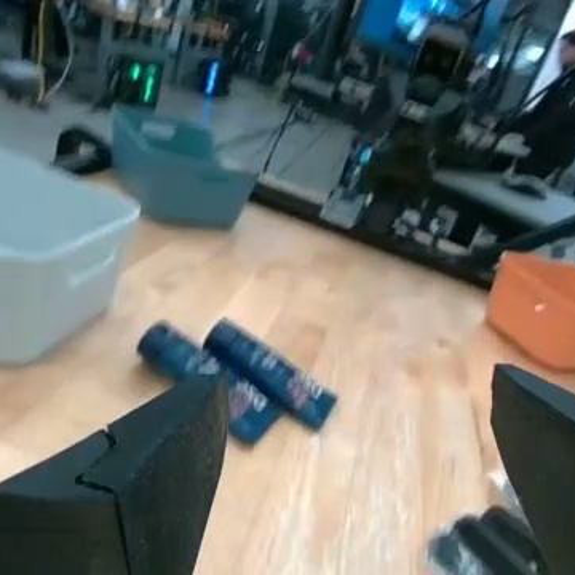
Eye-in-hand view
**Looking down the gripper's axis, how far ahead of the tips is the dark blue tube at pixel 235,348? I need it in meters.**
0.234m

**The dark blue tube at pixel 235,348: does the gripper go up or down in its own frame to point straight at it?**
down

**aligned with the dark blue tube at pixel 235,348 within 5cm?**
no

